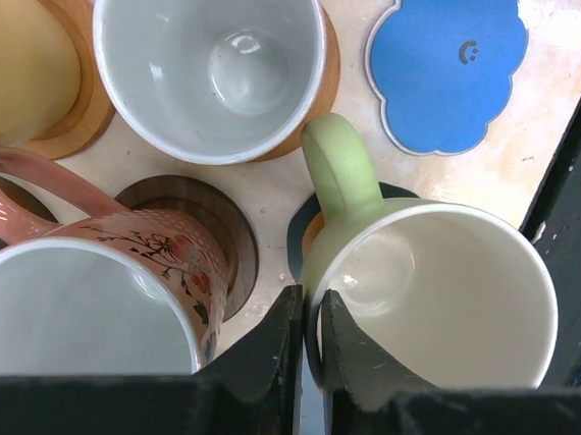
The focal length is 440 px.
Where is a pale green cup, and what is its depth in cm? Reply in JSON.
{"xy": [438, 277], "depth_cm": 18.4}
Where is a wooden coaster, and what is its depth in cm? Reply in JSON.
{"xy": [174, 193], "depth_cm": 23.1}
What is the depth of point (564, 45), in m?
0.208
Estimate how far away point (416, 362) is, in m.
0.183
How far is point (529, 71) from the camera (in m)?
0.212
